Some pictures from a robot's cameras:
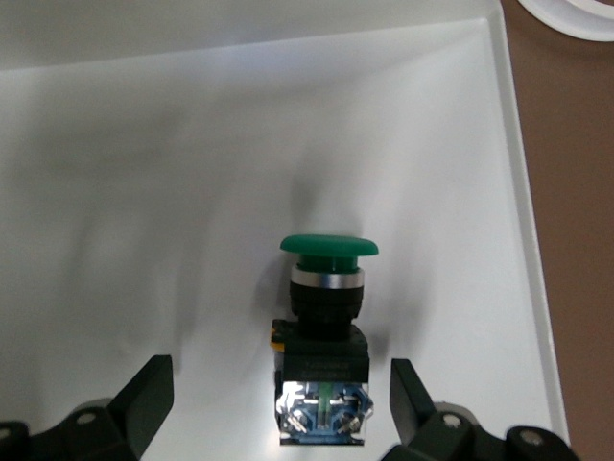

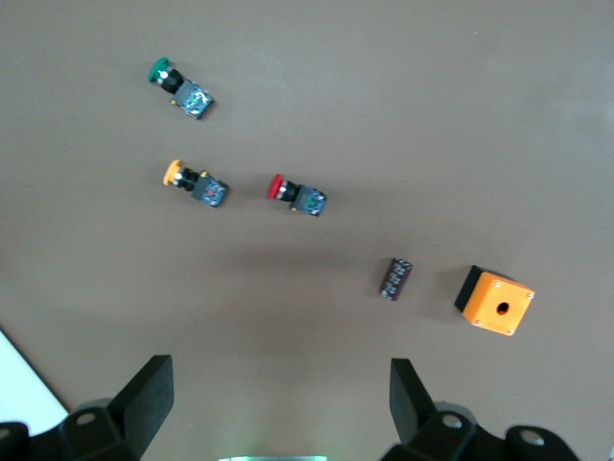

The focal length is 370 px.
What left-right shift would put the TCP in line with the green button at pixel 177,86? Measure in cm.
15.5cm to the left.
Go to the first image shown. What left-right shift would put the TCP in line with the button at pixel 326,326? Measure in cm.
Something like 1.7cm to the right.
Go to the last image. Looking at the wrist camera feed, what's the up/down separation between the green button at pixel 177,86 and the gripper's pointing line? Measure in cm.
Approximately 20.9cm up.
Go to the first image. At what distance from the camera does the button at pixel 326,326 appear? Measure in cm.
I'd say 14.3cm.
